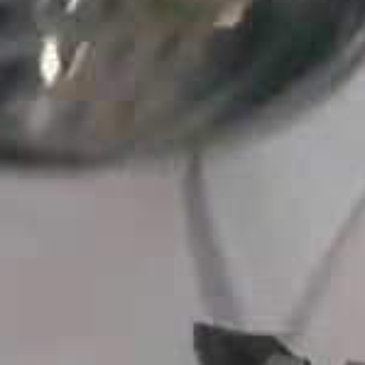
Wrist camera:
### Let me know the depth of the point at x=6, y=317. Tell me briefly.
It's roughly 0.471 m from the lens.

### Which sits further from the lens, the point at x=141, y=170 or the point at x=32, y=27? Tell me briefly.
The point at x=141, y=170 is the farther one.

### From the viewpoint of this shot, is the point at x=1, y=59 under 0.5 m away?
Yes.

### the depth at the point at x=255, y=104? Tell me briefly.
That's 0.321 m.

